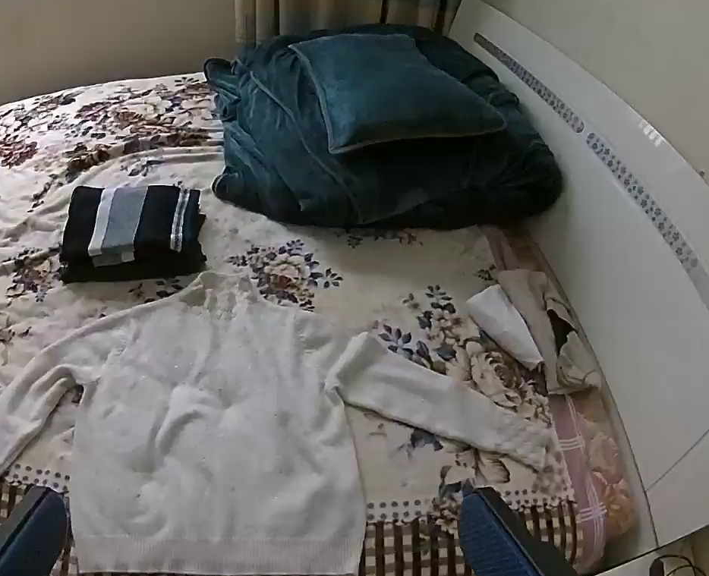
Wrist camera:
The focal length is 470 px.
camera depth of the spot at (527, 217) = 1101 millimeters
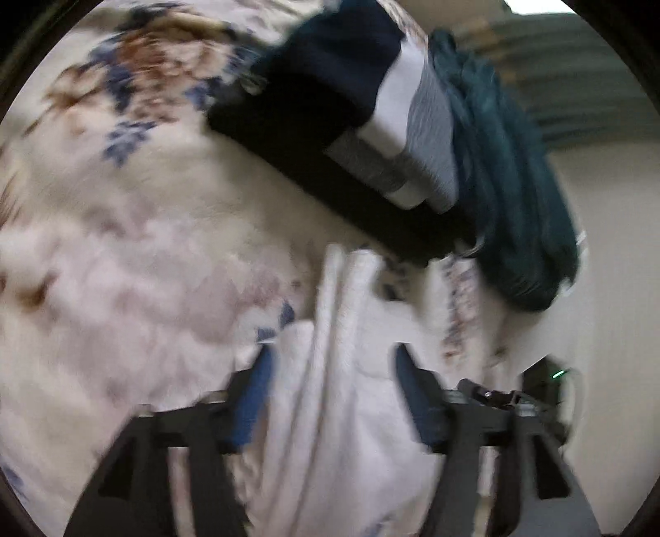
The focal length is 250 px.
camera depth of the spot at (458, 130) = 431 millimeters
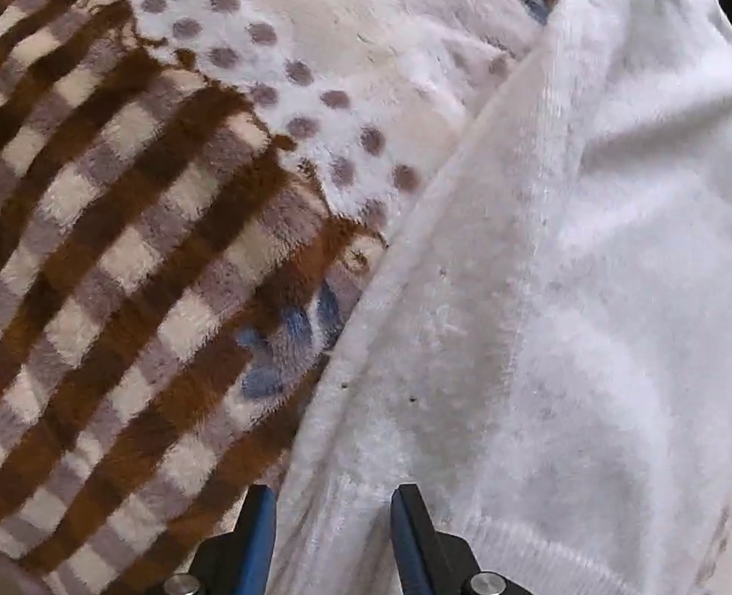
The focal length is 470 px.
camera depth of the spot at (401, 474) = 138 millimeters
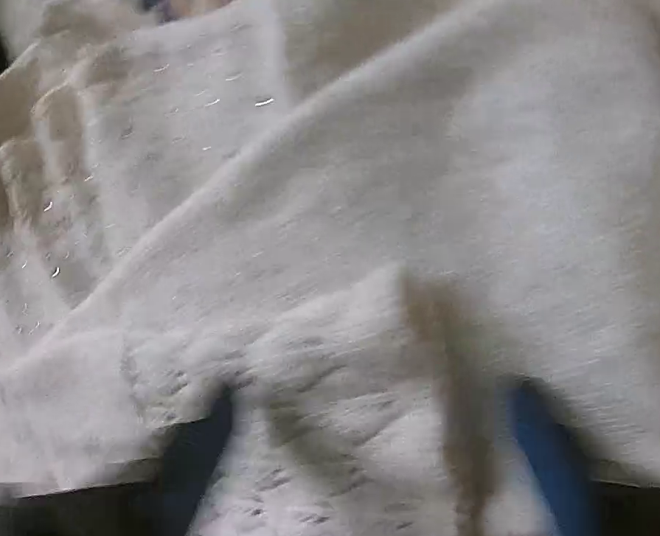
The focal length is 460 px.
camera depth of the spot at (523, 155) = 117 millimeters
